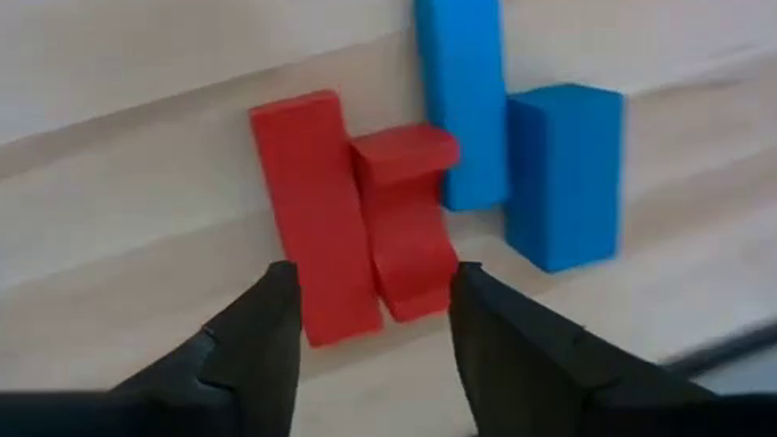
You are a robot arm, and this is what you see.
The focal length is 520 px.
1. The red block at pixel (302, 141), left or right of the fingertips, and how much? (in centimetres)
left 1.9 cm
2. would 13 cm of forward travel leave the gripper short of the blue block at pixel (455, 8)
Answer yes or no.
no
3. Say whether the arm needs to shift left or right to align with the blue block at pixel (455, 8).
right
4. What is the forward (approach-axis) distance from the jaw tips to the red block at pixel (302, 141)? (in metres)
0.066 m
